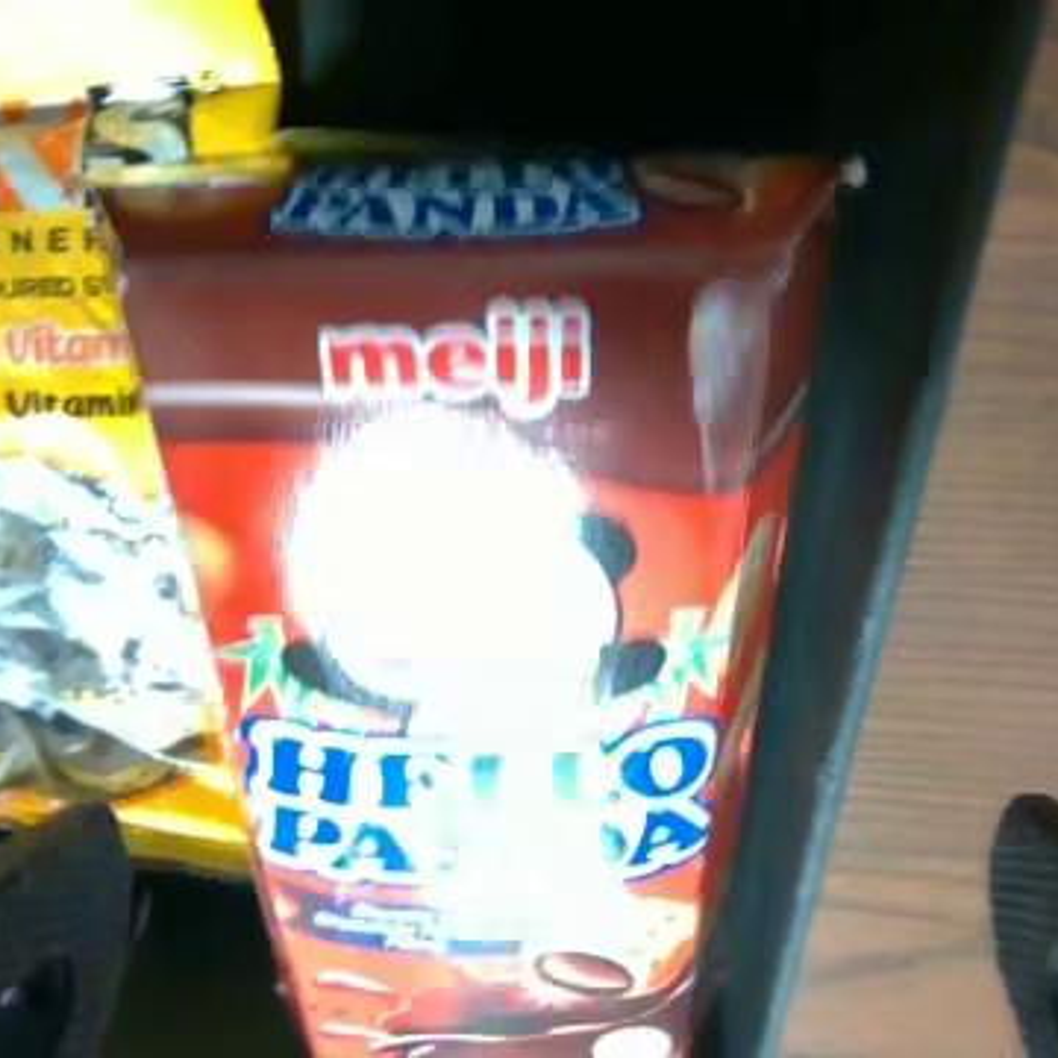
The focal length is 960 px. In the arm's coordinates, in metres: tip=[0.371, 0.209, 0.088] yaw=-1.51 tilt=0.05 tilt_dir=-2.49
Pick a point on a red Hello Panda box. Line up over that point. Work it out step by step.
Red Hello Panda box: at (498, 677)
Going straight down, the gripper lands at: (539, 756)
Offset right in the picture ≈ -0.004 m
Offset up in the picture ≈ 0.011 m
Picture right, in the arm's axes = (cos(yaw), sin(yaw)) = (cos(-1.51), sin(-1.51)) = (0.061, -0.998)
Picture up, in the arm's axes = (-sin(yaw), cos(yaw)) = (0.998, 0.061)
Move = offset right * picture right + offset up * picture up = -0.004 * (0.061, -0.998) + 0.011 * (0.998, 0.061) = (0.011, 0.005) m
Goal = tip + move = (0.371, 0.209) + (0.011, 0.005) = (0.382, 0.214) m
Length of the move = sqrt(0.011^2 + 0.005^2) = 0.012 m
Already lined up (within 0.02 m)? 0.012 < 0.02, so yes
